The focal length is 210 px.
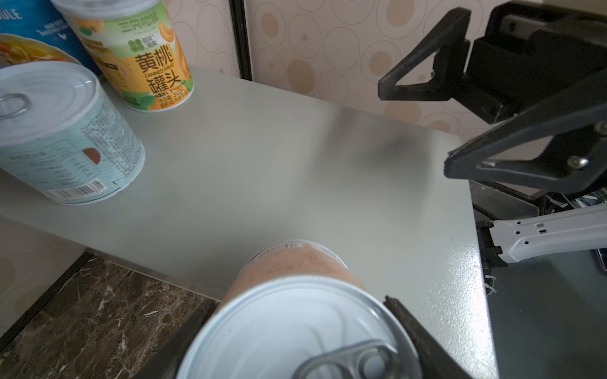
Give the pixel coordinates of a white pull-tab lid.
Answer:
(282, 328)

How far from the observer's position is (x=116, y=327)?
1.348 feet

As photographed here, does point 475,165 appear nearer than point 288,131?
Yes

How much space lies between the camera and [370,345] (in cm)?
6.1

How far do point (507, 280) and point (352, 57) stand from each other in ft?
2.16

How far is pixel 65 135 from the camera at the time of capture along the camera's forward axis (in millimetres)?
127

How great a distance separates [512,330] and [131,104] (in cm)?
77.0

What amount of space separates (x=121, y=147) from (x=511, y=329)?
73.7 centimetres

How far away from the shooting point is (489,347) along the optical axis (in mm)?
137

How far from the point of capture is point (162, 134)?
8.06 inches

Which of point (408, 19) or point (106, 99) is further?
point (408, 19)

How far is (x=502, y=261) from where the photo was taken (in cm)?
38.5

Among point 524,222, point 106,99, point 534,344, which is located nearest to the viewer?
point 106,99

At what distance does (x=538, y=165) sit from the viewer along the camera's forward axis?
4.93 inches

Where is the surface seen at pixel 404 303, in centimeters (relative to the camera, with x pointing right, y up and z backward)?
(7.1, -7.3, -14.5)

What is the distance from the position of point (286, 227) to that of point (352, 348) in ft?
0.36

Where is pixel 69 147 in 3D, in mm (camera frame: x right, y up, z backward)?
(-144, 24, -132)

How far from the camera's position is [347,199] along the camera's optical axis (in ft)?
0.60
